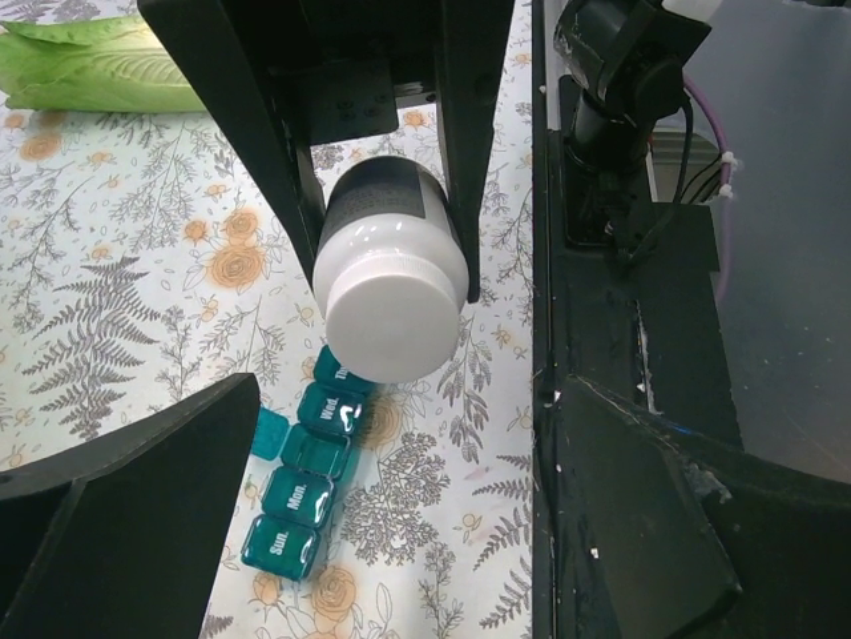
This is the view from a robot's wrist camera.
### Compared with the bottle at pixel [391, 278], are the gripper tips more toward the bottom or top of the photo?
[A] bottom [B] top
[A] bottom

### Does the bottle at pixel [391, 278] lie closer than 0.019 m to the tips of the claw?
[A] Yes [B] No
[B] No

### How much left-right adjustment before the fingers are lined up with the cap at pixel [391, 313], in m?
0.005 m to the left

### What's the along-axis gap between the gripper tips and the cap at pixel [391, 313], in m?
0.013 m

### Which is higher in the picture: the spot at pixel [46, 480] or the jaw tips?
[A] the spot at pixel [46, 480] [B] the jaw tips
[B] the jaw tips

